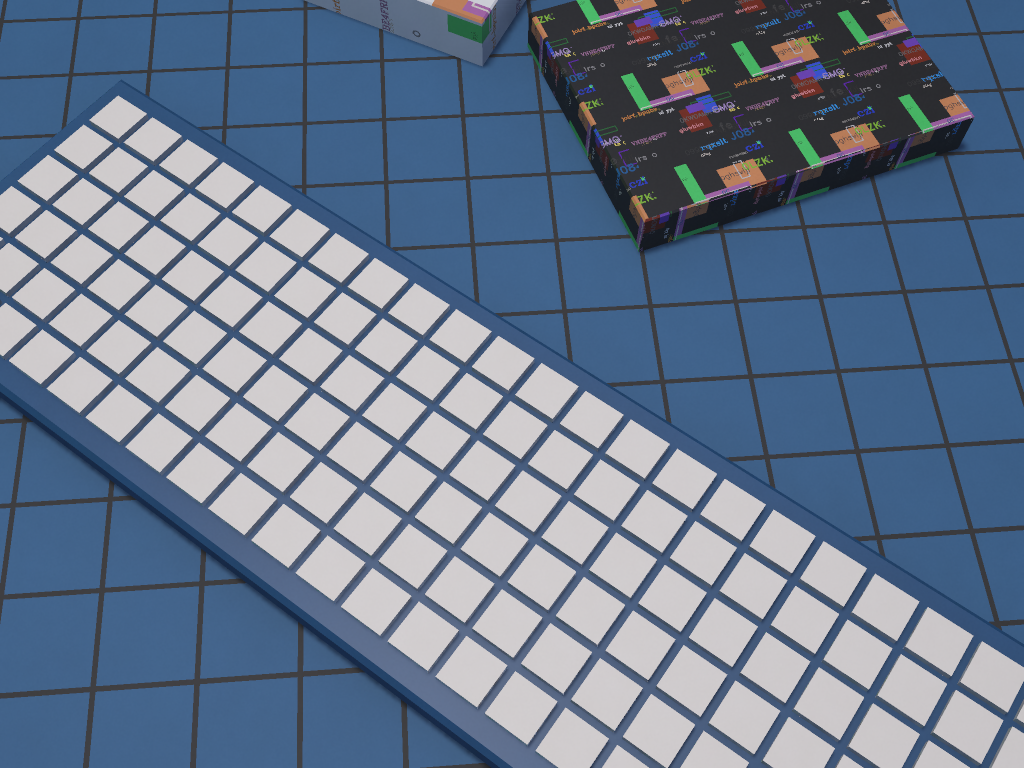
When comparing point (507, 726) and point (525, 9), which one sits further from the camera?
point (525, 9)

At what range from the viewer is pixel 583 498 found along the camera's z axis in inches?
15.58

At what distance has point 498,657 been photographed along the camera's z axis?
0.372 metres

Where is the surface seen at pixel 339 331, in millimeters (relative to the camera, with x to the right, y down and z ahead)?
(-62, -19, 425)

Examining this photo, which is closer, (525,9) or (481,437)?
(481,437)

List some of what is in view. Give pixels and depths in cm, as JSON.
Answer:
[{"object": "box", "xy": [739, 102], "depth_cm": 47.5}]

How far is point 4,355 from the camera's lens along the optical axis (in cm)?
41.9

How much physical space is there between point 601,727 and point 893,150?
259 millimetres

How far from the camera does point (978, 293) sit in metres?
0.458

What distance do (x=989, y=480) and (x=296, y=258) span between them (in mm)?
265

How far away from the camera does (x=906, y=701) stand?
0.365m

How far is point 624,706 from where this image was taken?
0.363m

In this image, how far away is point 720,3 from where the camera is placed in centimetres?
50.2

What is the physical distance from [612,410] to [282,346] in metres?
0.120

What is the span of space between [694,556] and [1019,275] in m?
0.187

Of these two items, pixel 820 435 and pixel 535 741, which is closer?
pixel 535 741

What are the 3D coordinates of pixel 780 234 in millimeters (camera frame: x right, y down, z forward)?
(107, -59, 470)

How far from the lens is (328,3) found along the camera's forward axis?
520 mm
